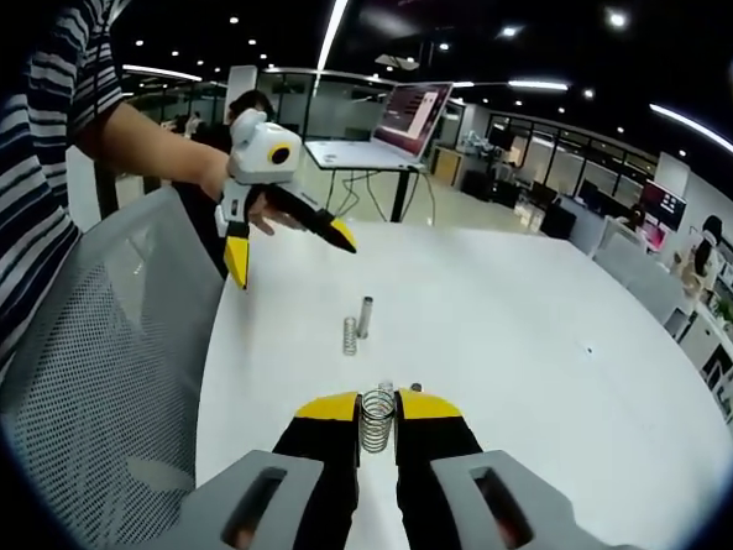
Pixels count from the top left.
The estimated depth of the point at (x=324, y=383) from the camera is 254 millimetres.
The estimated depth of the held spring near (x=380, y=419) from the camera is 111 millimetres.
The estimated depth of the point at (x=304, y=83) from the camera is 4566 millimetres.
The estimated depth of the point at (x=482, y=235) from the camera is 718 millimetres.
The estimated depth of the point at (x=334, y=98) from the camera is 4800 millimetres.
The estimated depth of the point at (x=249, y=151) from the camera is 233 millimetres.
